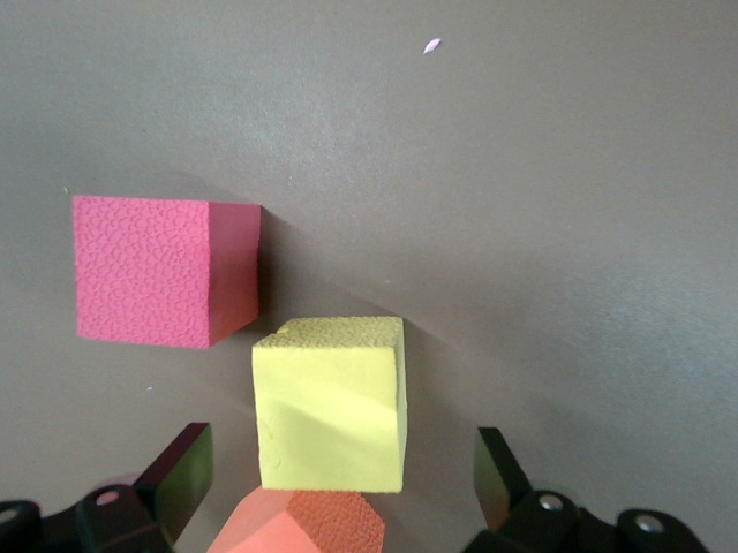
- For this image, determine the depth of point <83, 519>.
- about 9.7 cm
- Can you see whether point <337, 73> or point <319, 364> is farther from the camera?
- point <337, 73>
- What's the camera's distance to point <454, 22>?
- about 21.0 cm
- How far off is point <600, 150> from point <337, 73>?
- about 13.2 cm
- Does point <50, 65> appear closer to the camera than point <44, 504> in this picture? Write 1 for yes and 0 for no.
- 1
